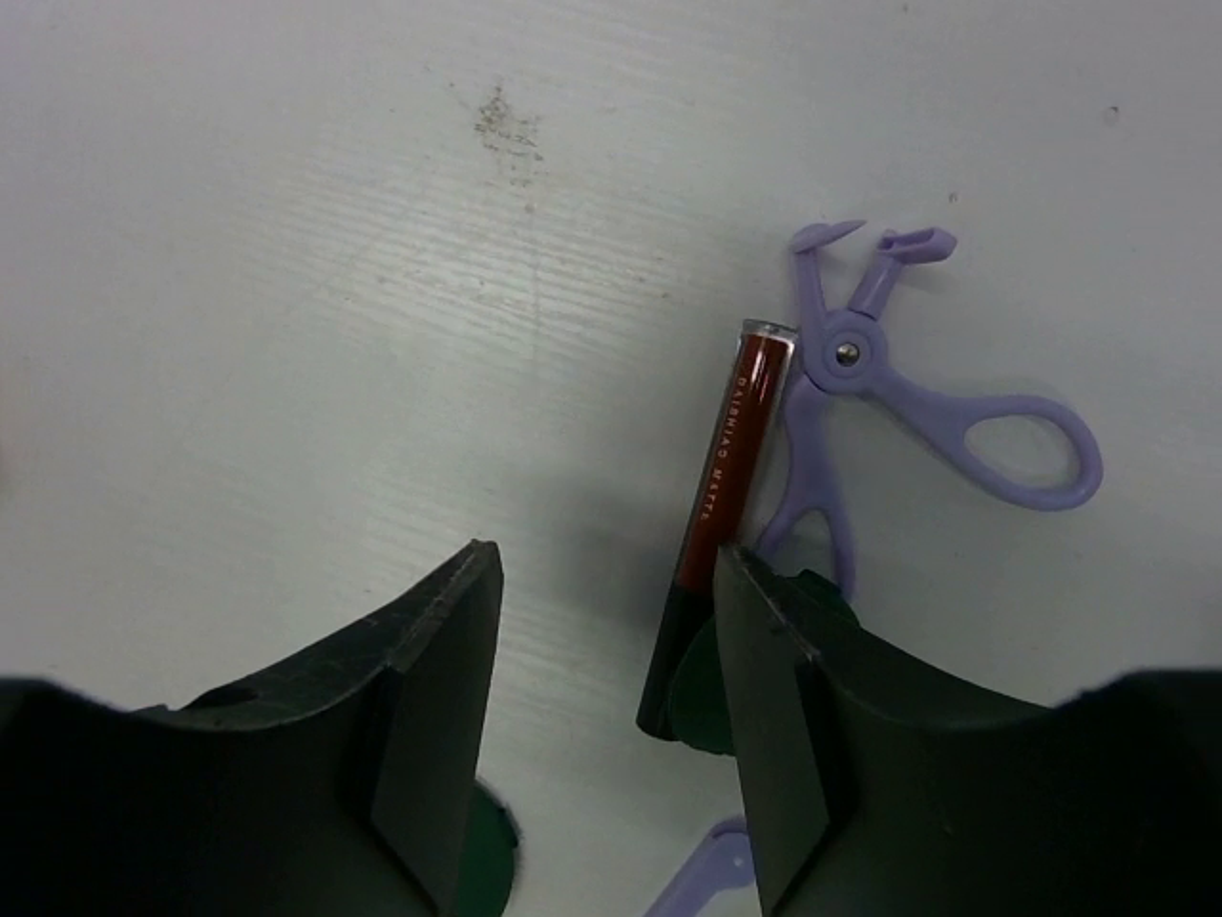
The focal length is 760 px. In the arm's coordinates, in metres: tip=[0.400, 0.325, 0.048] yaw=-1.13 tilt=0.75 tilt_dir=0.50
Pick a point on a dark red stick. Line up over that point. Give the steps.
Dark red stick: at (718, 507)
Going straight down, the gripper lands at: (616, 522)
Error right in the picture ≈ 0.024 m
Error up in the picture ≈ 0.005 m
Picture right, in the arm's axes = (cos(yaw), sin(yaw)) = (cos(-1.13), sin(-1.13)) = (0.427, -0.904)
Picture up, in the arm's axes = (-sin(yaw), cos(yaw)) = (0.904, 0.427)
Move = error right × picture right + error up × picture up = 0.024 × (0.427, -0.904) + 0.005 × (0.904, 0.427) = (0.015, -0.020) m
Target = tip + move = (0.400, 0.325) + (0.015, -0.020) = (0.415, 0.305) m
Distance to move = √(0.015² + (-0.020)²) = 0.025 m
Already lined up (within 0.02 m)? 0.025 ≥ 0.02, so no
